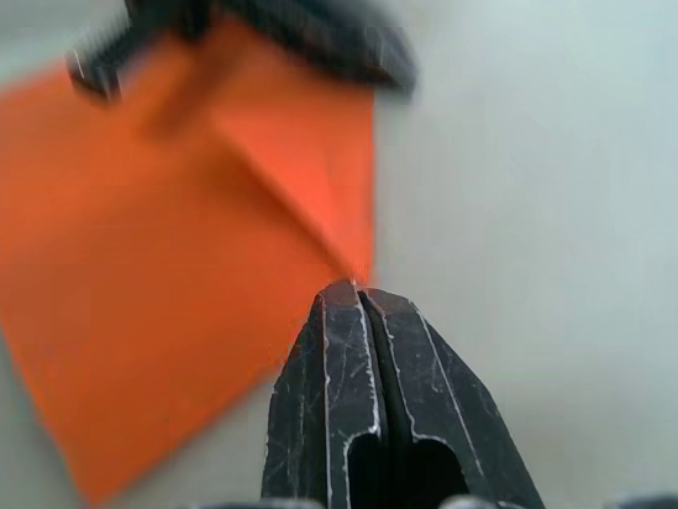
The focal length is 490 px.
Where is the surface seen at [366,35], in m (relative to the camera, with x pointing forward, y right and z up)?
(0.146, 0.008, 0.067)

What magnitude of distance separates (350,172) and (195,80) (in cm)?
6.7

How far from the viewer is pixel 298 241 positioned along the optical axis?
129mm

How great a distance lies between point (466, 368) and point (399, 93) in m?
0.113

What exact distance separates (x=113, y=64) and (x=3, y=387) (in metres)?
0.089

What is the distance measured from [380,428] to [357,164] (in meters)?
0.097

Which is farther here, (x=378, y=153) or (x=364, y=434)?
(x=378, y=153)

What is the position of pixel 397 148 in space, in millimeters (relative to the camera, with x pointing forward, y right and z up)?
(147, 18, 32)

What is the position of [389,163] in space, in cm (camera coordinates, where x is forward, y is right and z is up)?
(14.4, 1.5, 2.7)

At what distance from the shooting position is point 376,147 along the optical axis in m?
0.148

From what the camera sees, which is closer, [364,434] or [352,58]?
[364,434]

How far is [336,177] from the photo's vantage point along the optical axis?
0.459 feet

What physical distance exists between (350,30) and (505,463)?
0.129 metres

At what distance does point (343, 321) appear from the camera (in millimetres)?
74

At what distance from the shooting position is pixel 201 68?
165 mm

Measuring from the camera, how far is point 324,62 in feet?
0.511

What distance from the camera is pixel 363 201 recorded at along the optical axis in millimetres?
135

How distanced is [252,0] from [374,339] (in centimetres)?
11.9

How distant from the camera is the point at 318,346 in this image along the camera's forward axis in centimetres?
7.0

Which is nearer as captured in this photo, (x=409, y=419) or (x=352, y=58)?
(x=409, y=419)

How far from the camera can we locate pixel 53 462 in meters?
0.101
